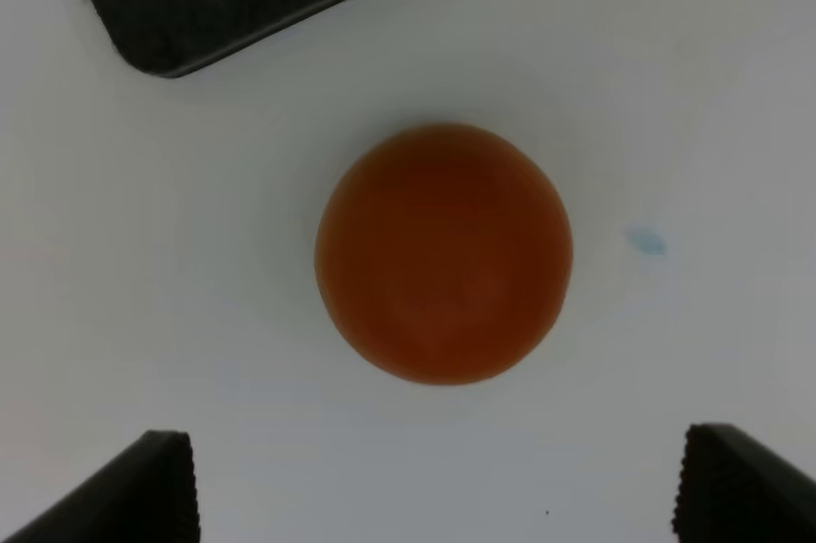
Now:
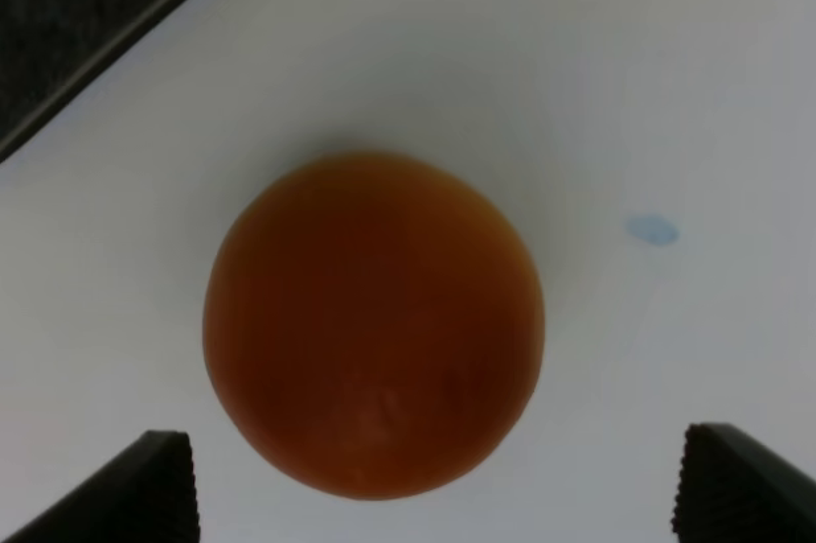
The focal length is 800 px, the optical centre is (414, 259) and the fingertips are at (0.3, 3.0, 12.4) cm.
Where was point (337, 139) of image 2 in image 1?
[430, 117]
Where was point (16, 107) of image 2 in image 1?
[231, 33]
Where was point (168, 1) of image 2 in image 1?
out of view
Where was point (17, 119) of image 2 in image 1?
[229, 41]
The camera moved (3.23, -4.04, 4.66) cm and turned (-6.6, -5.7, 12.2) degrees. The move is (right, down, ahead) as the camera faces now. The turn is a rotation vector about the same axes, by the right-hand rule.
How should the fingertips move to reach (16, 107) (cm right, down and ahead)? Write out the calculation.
Match in image 1: (231, 33)
Lens distortion: small
Without the rotation = (231, 33) rotated by (6.6, 5.7, -12.2) degrees = (254, -27)
Disparity in x = 254 - 16 = 238 px
Pixels from centre = 254 - 414 = -160 px
Depth = (focal length * move right - pixels from centre * move ahead) / disparity = (800 * 3.23 - (-160) * 4.66) / 238 = (2584 - (-745.6)) / 238 = 3329.6 / 238 = 14.0 cm
Right of the camera = (x - centre x) * depth / focal length = (16 - 414) * 14.0 / 800 = -7.0 cm
Down from the camera = (y - centre y) * depth / focal length = (107 - 259) * 14.0 / 800 = -2.7 cm
Offset = (right, down, depth) - fingertips = (-7.0, -2.7, 14.0) - (0.3, 3.0, 12.4) = (-7.3, -5.7, 1.6) cm
Between the fingers? no
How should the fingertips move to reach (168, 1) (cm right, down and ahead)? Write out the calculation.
Match in image 1: out of view, so can't triangulate
Depth: about 14.4 cm
Right of the camera = (x - centre x) * depth / focal length = (168 - 414) * 14.4 / 800 = -4.4 cm
Down from the camera = (y - centre y) * depth / focal length = (1 - 259) * 14.4 / 800 = -4.6 cm
Offset = (right, down, depth) - fingertips = (-4.4, -4.6, 14.4) - (0.3, 3.0, 12.4) = (-4.7, -7.6, 2.0) cm
Between the fingers? no
